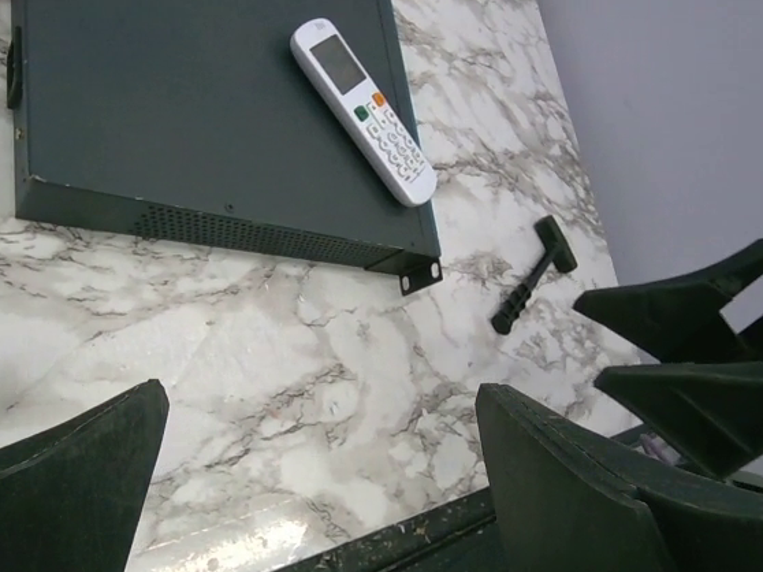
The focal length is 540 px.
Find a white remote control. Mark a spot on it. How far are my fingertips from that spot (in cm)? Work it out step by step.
Where the fingertips would meet: at (325, 398), depth ≈ 14.9 cm
White remote control: at (319, 47), depth ≈ 35.9 cm
Ahead = object depth − fingertip depth = 35.9 − 14.9 = 21.0 cm
Right of the fingertips ≈ -1.3 cm
Down from the fingertips ≈ -21.0 cm
Total distance = √(ahead² + right² + down²) = √(21.0² + (-1.3)² + (-21.0)²) = 29.7 cm
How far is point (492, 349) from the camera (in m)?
0.520
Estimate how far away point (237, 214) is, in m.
0.304
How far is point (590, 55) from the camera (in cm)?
84.0
